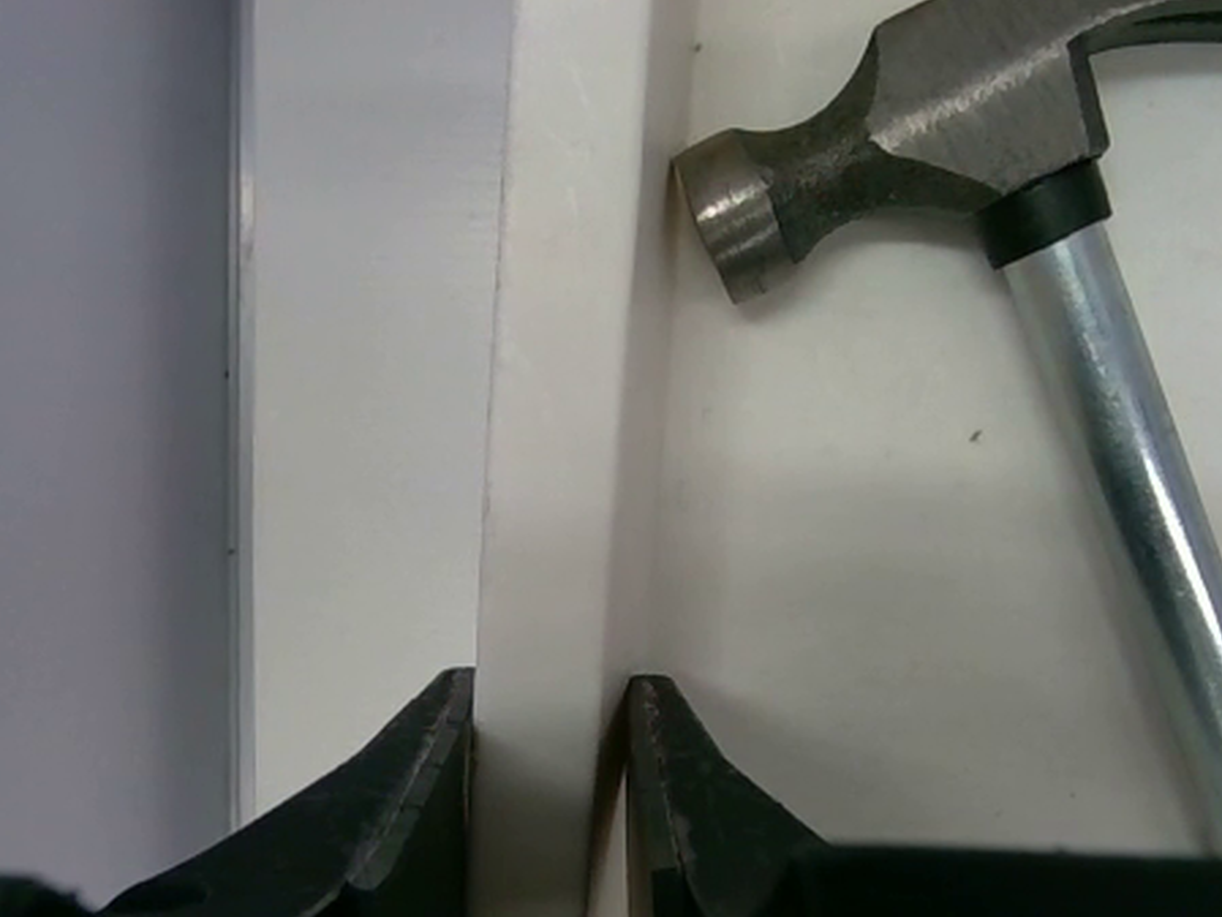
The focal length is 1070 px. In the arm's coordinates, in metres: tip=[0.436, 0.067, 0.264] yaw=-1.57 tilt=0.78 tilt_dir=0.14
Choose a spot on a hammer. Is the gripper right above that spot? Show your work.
Hammer: pixel (964, 115)
Spot straight below the gripper: (546, 696)
Error right in the picture ≈ 0.051 m
Error up in the picture ≈ 0.072 m
Picture right, in the arm's axes = (cos(yaw), sin(yaw)) = (cos(-1.57), sin(-1.57)) = (0.001, -1.000)
Picture up, in the arm's axes = (-sin(yaw), cos(yaw)) = (1.000, 0.001)
Move = error right · picture right + error up · picture up = 0.051 · (0.001, -1.000) + 0.072 · (1.000, 0.001) = (0.072, -0.051) m
Goal = tip + move = (0.436, 0.067) + (0.072, -0.051) = (0.508, 0.016) m
Length of the move = √(0.072² + (-0.051)²) = 0.088 m
Lined up (within 0.02 m)? 0.088 ≥ 0.02, so no
